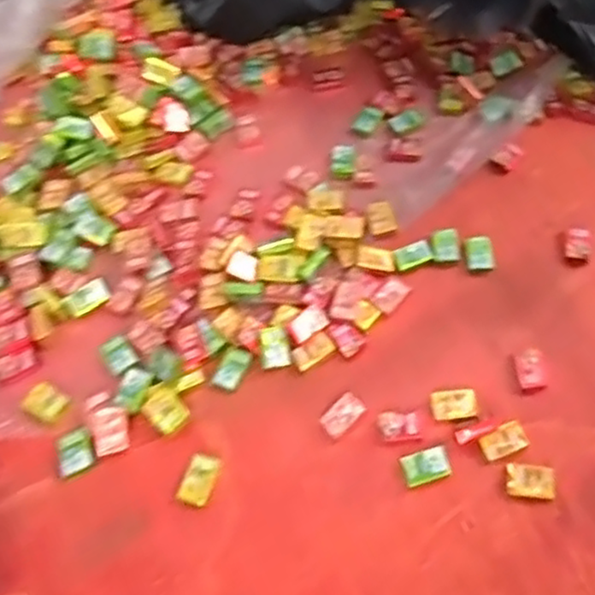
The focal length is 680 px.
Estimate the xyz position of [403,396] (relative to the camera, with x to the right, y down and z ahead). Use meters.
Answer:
(0.067, 0.060, 0.438)

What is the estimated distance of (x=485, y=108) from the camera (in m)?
0.518

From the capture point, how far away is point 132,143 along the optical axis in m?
0.556

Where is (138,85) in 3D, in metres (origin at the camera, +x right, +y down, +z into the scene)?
(-0.125, -0.170, 0.554)

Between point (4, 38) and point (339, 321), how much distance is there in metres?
0.363

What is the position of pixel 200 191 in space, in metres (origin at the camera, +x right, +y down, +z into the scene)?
(-0.073, -0.082, 0.537)

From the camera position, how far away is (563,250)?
1.495 feet

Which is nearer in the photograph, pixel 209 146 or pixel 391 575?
pixel 391 575

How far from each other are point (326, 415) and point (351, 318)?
63 millimetres

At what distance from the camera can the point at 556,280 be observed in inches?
17.80

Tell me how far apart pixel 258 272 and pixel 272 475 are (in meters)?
0.132

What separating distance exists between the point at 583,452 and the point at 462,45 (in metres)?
0.329

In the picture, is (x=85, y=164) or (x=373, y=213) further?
(x=85, y=164)

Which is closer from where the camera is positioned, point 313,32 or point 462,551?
point 462,551

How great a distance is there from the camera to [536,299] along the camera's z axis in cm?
45.0

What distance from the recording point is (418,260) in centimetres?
47.4

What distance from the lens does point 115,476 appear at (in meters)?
0.457

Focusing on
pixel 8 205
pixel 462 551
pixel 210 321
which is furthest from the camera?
pixel 8 205

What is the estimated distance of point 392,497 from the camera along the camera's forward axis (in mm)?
416

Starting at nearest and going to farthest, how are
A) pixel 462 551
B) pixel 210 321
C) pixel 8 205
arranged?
pixel 462 551
pixel 210 321
pixel 8 205

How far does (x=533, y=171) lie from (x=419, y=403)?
0.196 m

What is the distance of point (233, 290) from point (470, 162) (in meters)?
0.196

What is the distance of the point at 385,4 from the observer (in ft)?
1.791
